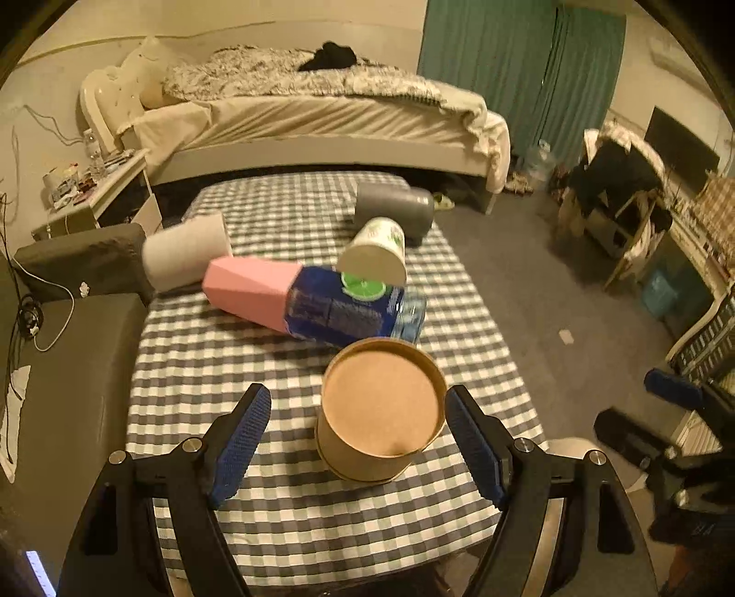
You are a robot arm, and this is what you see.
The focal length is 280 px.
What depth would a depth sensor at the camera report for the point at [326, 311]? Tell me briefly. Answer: Estimated at 21.6 centimetres.
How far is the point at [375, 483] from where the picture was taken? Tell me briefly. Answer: 18.6 centimetres from the camera.
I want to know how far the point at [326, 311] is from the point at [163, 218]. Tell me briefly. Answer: They're about 147.2 centimetres apart.
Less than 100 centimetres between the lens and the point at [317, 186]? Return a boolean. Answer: True
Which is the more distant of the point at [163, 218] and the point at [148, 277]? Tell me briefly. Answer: It would be the point at [163, 218].
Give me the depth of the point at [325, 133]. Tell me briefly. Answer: About 103.3 centimetres.
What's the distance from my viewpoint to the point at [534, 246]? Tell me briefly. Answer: 136.3 centimetres or so.
